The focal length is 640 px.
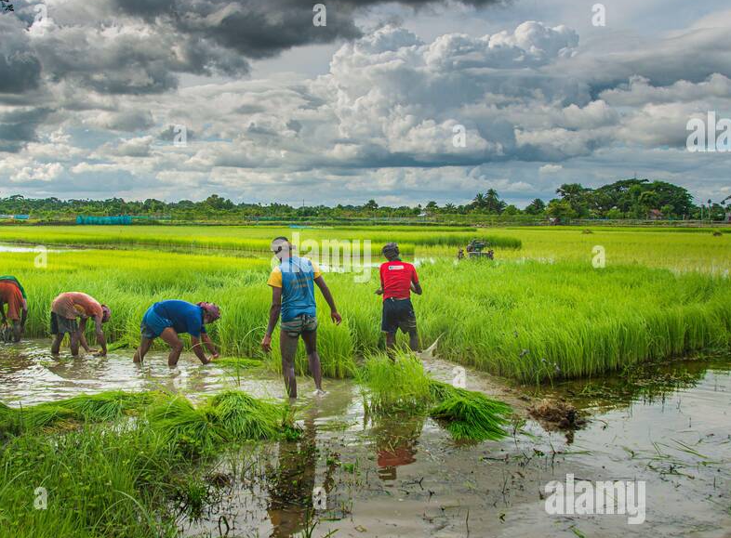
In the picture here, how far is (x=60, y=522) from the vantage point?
379cm

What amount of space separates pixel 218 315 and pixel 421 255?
21849 mm

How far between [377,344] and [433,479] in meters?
5.17

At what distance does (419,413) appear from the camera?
7363 mm

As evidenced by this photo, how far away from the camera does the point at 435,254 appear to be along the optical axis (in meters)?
31.0

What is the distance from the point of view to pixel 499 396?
8.32 m

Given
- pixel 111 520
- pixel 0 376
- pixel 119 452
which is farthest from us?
pixel 0 376

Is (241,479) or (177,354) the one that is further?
(177,354)

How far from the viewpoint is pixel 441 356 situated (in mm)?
10656

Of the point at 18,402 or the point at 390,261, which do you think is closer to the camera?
the point at 18,402

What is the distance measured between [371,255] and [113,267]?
615 inches

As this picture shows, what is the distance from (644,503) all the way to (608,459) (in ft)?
3.58

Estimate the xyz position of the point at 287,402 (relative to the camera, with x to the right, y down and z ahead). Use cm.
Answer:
(-92, 157, 744)

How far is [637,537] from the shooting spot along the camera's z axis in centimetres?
438

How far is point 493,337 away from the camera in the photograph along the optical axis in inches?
396

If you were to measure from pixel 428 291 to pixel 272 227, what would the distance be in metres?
46.1

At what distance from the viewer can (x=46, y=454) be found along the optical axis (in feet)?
16.0

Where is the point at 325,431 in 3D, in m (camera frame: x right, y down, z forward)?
(-0.42, 1.70, 6.65)

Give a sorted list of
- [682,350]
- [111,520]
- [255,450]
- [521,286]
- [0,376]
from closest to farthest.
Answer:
[111,520]
[255,450]
[0,376]
[682,350]
[521,286]

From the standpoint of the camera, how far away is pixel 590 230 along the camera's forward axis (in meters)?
53.2

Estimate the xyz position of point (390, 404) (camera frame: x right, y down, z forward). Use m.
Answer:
(0.28, 1.59, 7.51)

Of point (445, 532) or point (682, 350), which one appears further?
point (682, 350)

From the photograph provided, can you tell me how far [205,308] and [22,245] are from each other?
3126 centimetres
